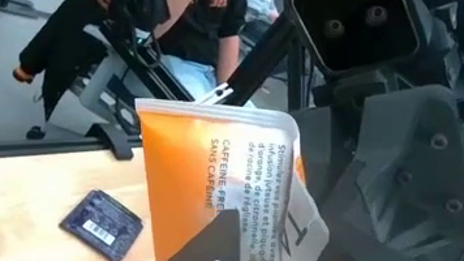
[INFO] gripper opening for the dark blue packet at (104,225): 6.3 centimeters.
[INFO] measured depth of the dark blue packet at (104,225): 41.2 centimeters.
